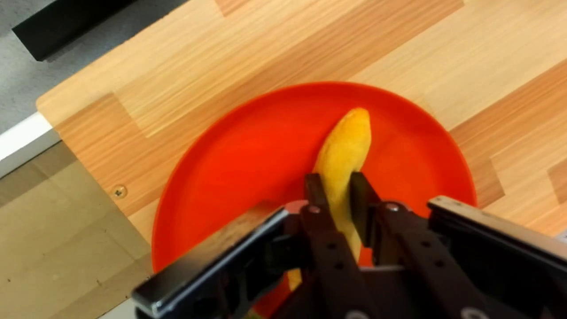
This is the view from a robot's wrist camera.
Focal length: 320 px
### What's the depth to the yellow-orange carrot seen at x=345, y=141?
17.1 centimeters

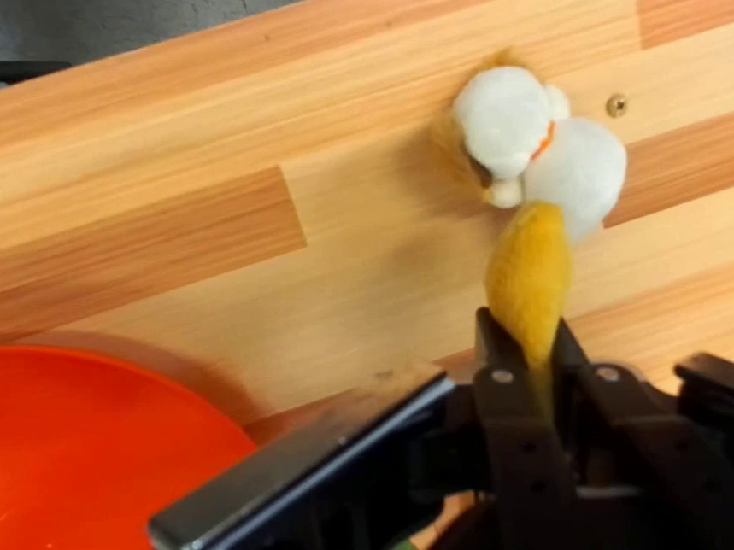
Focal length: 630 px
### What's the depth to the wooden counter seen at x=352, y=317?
23.8 centimeters

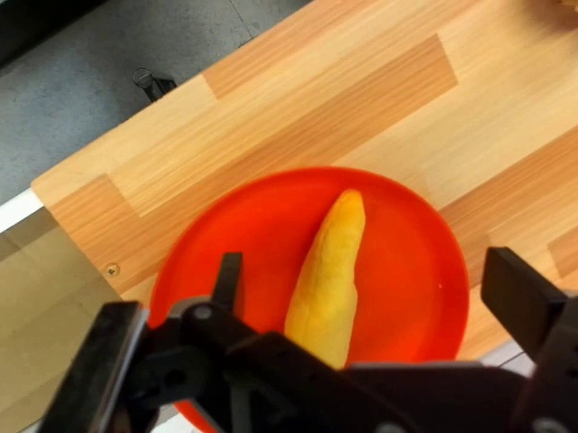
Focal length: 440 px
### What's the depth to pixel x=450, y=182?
26.0 centimeters

